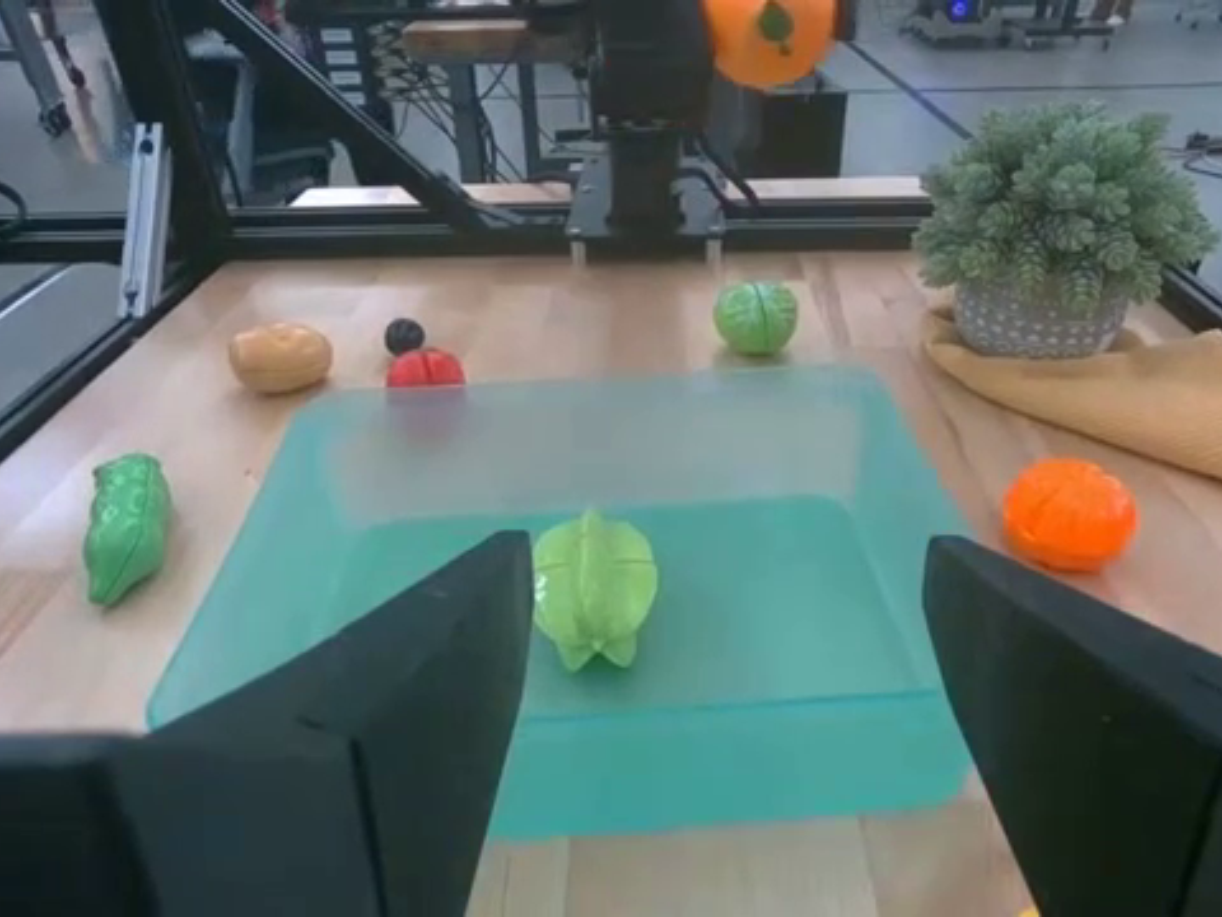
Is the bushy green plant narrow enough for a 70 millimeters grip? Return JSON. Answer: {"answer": false}
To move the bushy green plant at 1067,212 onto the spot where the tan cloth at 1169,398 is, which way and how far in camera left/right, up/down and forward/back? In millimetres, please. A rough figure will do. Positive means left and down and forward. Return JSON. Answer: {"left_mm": -62, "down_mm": 91, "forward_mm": 17}
